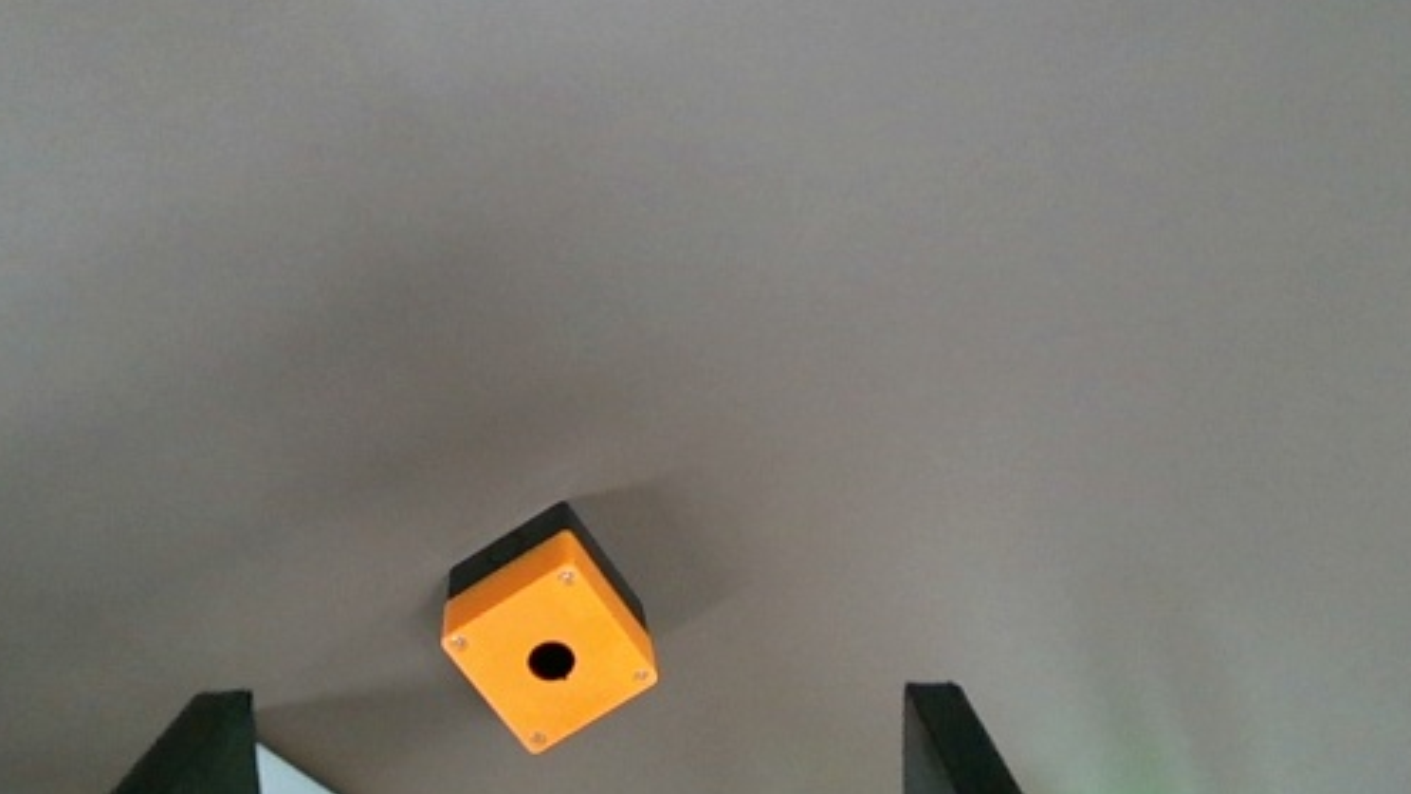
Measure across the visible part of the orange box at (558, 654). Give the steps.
Actual span: about 9.7 cm
Opposite edges: (492, 543), (598, 719)
Span in the image = sqrt((598 - 492)^2 + (719 - 543)^2) = 205 px
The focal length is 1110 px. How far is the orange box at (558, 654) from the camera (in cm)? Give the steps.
Depth = focal length * actual span / span in the image = 1110 * 9.7 / 205 = 52.5 cm
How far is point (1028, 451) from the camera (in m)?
0.569
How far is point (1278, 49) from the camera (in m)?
0.521
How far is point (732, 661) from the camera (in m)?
0.586
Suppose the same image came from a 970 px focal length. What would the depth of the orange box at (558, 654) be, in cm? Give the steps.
Depth = focal length * actual span / span in the image = 970 * 9.7 / 205 = 45.9 cm
